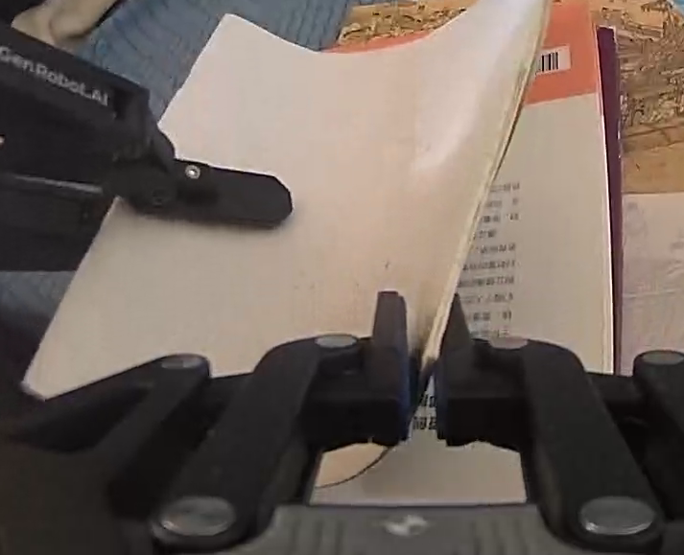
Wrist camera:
1. Tell me how far into the scene the point at (189, 45) sits, measured from the camera. Report lengths in millimetres.
Roughly 401 mm from the viewpoint.
2. Depth reading at the point at (458, 401) in millimetres?
Around 93 mm.
3. From the camera, how far is the point at (390, 400) in millimetres?
Roughly 93 mm from the viewpoint.
